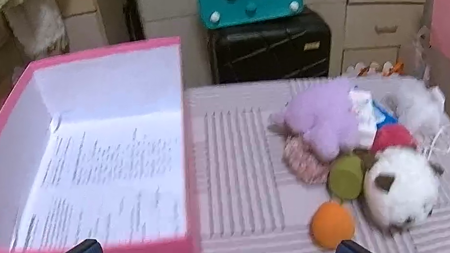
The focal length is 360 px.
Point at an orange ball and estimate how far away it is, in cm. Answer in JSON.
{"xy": [331, 223], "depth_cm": 30.9}
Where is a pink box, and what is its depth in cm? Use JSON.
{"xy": [85, 151], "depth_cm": 44.6}
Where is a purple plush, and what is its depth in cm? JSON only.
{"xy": [320, 113], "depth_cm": 36.5}
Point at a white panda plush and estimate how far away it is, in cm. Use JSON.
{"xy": [401, 181], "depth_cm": 29.2}
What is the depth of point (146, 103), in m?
0.477
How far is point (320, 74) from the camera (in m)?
1.055
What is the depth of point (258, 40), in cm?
95.3
